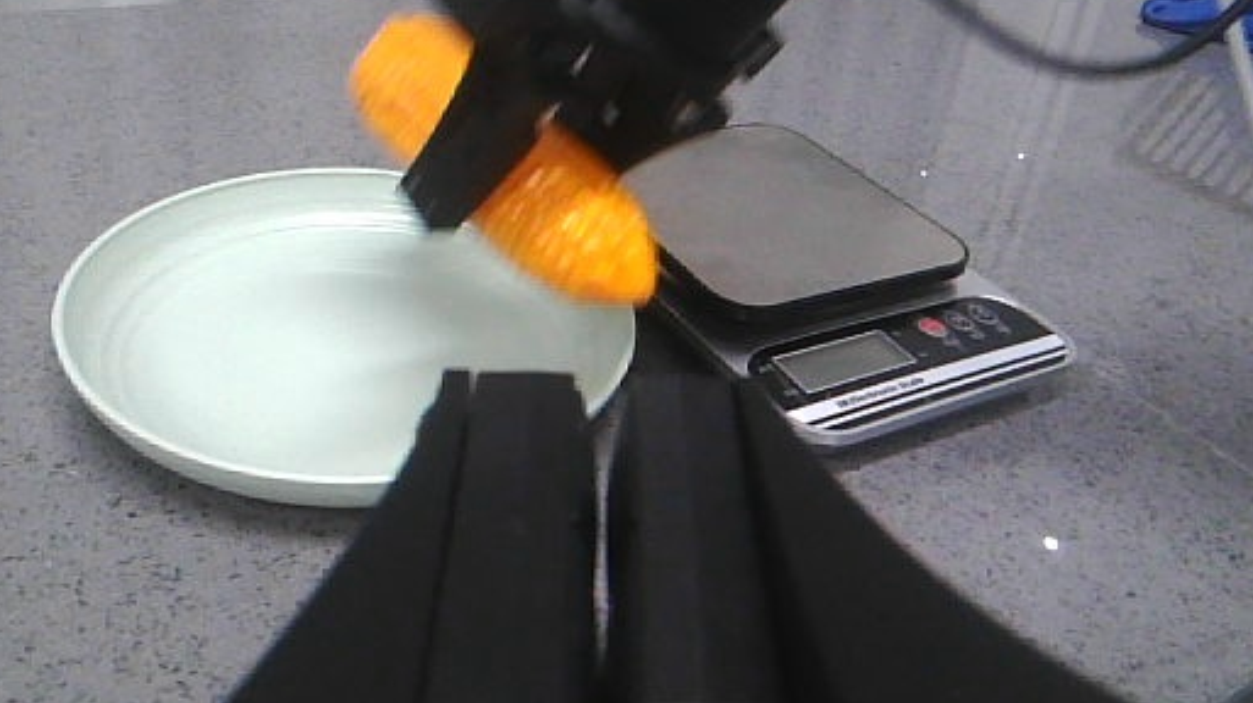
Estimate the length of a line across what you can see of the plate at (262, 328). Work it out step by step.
Physical span: about 19.1 cm
Edge pixels: (54, 336), (633, 336)
Apparent span = 633 - 54 = 579 px
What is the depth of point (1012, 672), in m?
0.068
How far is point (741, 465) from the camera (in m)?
0.101
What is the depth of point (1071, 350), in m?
0.469
